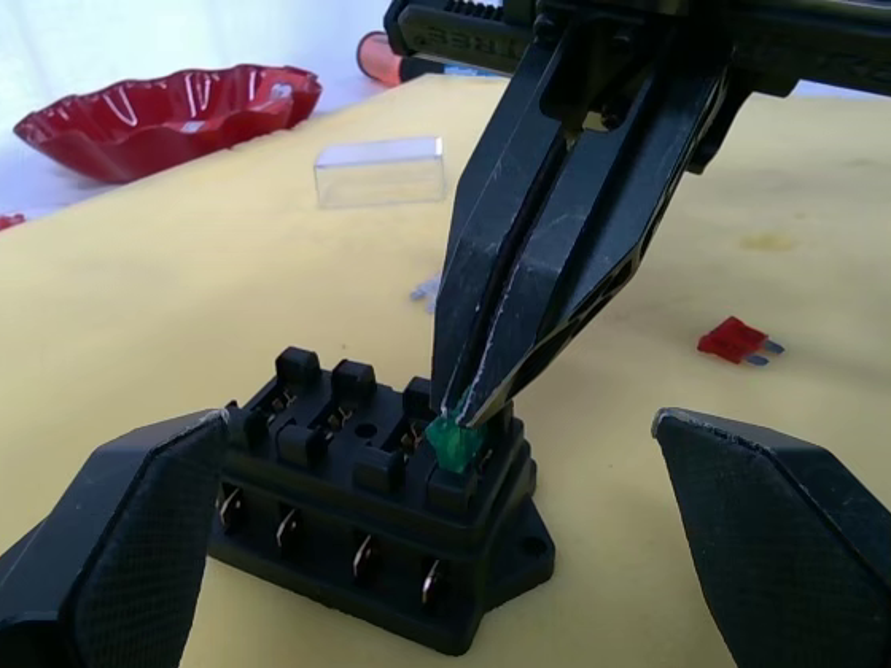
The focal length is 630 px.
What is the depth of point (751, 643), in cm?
7.5
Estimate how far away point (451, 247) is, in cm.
11.1
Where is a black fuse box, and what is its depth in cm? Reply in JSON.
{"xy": [366, 509], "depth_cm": 12.6}
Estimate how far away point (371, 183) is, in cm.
32.7
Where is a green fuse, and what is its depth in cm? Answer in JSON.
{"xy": [452, 446], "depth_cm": 11.7}
